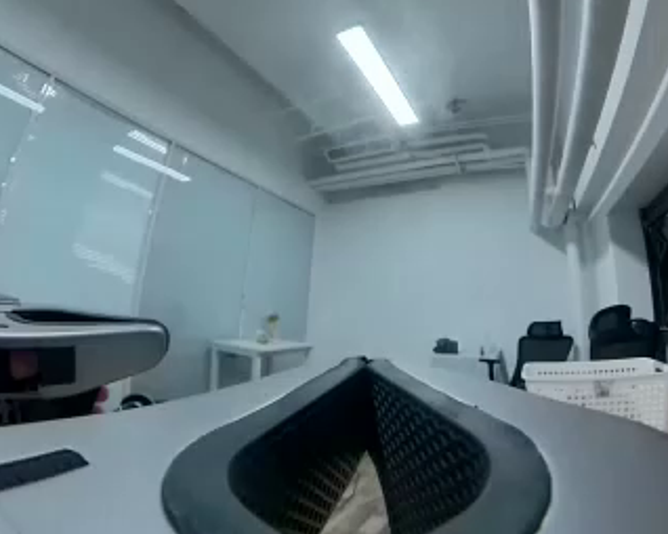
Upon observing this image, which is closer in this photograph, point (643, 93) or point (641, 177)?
point (643, 93)

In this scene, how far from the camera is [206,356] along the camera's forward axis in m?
2.860

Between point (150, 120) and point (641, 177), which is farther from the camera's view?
point (150, 120)

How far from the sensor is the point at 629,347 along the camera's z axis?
3.653ft

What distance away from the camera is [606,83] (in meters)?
0.853

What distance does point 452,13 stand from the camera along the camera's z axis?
73.05 inches

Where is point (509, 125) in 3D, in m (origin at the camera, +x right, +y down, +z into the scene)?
(1.994, -1.567, 3.006)

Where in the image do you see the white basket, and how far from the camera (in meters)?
(601,389), 0.549 meters

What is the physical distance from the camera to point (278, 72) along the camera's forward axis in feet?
9.397

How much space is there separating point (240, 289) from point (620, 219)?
3391mm

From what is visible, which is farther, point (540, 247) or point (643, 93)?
point (540, 247)

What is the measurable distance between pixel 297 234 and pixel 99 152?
2.385m

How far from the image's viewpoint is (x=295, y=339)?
12.868 feet

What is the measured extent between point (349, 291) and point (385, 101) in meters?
2.358

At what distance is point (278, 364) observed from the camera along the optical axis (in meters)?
3.552

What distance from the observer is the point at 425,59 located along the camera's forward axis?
7.901 ft

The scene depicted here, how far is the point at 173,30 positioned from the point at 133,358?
3.360 m

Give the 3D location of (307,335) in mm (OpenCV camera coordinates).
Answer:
(-343, 889, 4163)
